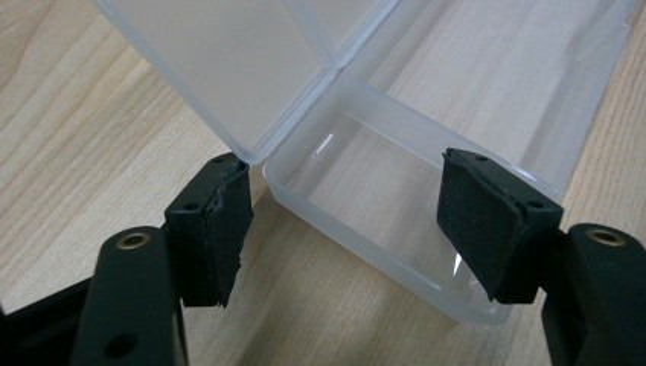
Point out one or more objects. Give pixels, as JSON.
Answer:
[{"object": "raised lid", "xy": [229, 69]}]

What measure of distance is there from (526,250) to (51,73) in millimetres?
170

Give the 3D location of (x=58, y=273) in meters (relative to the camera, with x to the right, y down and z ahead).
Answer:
(-0.079, 0.027, 0.098)

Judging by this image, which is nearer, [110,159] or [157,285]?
[157,285]

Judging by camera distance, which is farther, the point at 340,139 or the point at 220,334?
the point at 340,139

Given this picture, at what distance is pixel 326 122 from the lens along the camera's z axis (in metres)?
0.12

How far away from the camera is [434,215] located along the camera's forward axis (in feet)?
0.35

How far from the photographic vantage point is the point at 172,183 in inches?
4.34

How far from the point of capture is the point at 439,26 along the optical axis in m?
0.14

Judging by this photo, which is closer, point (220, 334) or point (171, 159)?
point (220, 334)

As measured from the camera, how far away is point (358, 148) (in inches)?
4.61

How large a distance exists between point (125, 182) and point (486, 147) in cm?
12.6

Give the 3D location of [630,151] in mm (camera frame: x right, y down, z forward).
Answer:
(113, -11, 120)

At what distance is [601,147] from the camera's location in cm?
12.0

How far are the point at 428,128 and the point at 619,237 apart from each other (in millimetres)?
65

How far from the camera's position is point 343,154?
11.6cm

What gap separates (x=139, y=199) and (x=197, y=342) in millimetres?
49

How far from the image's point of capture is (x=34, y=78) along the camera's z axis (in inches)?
4.99
